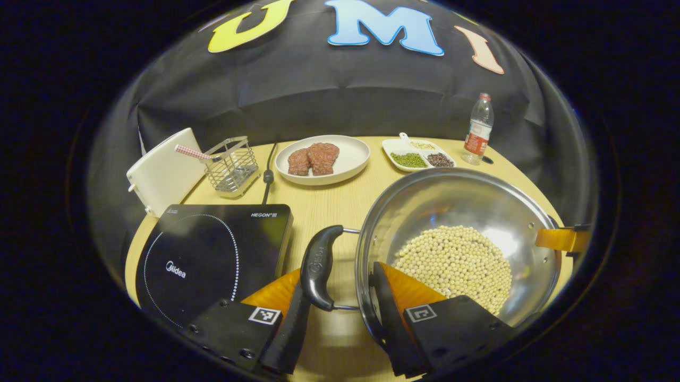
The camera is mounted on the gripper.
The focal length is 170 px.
estimated depth of the point at 353,89: 37.8 centimeters.
lens-to-cooktop @ 212,254 distance: 13.8 centimeters.
range to the point at 396,159: 34.9 centimeters.
